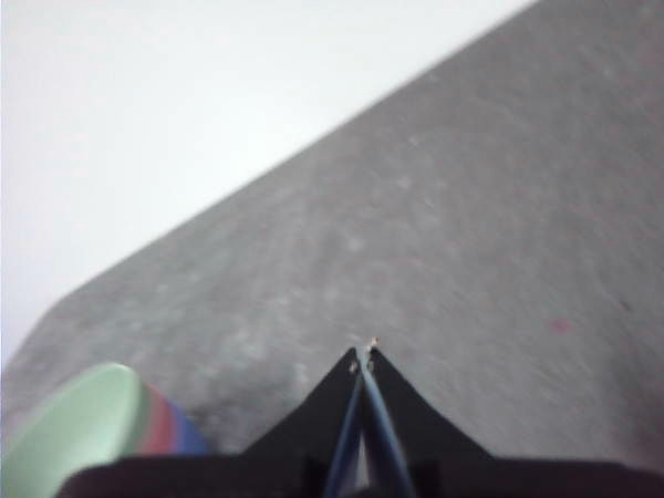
the green bowl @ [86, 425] above/below tool axis (wrist cam) - 16.3 centimetres down
the green bowl forward distance from tips along the gripper's axis - 17.5 centimetres
